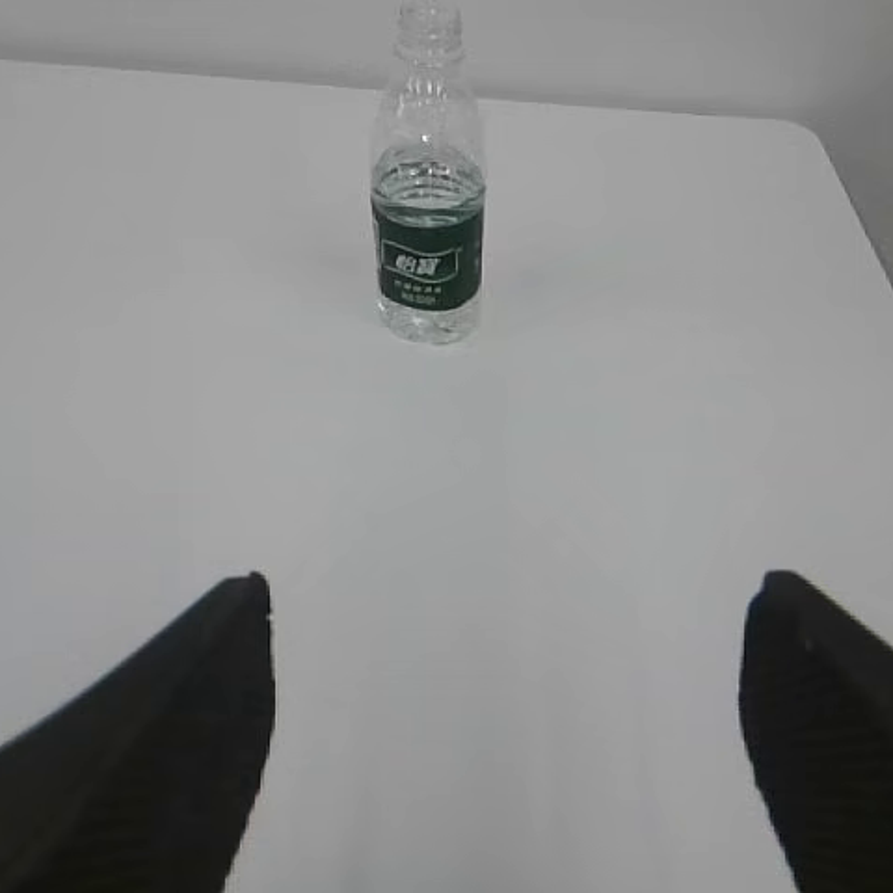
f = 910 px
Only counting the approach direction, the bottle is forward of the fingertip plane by 14.2 inches.
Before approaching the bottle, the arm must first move 1.2 inches left and 0.5 inches up.
